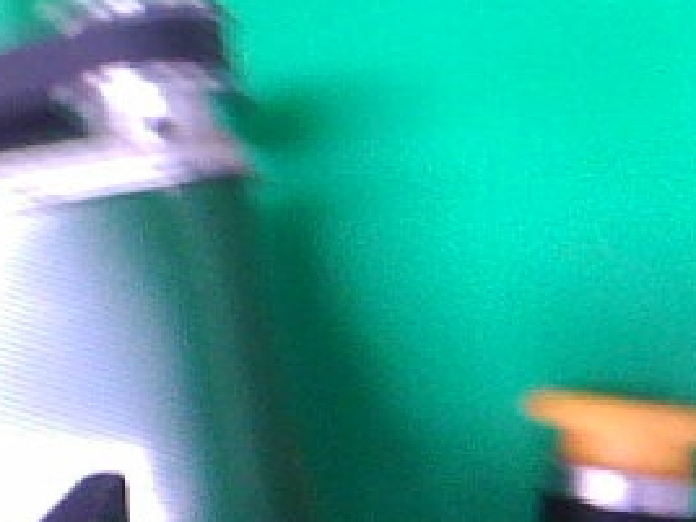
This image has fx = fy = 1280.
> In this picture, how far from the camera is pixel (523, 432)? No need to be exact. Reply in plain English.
Roughly 25 cm.
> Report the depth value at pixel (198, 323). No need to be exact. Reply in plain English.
It's about 19 cm away.
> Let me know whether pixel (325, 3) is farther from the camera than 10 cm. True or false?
true
